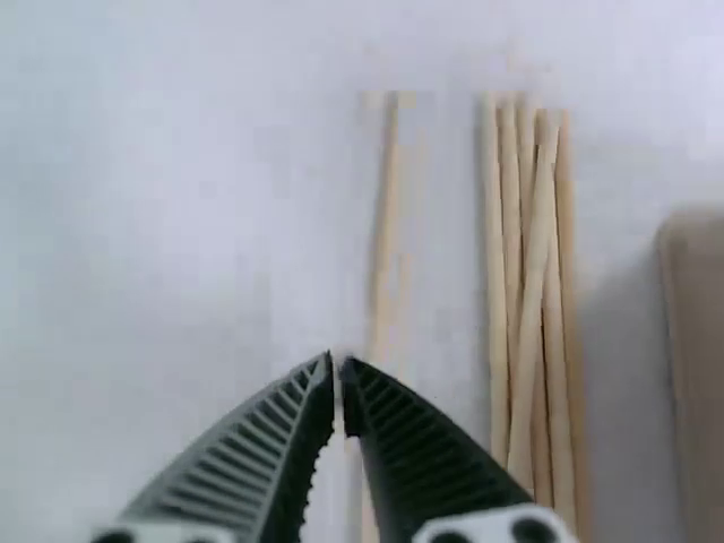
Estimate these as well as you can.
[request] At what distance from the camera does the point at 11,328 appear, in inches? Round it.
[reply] Roughly 7 inches from the viewpoint.
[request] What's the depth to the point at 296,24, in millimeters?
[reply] Somewhere near 209 millimeters.
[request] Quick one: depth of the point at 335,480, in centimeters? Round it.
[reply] Roughly 17 centimeters.
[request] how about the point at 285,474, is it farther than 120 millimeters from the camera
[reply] no
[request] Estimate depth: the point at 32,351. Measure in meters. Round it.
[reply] Depth: 0.18 meters.
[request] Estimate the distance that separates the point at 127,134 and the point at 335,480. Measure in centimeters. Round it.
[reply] Approximately 15 centimeters.
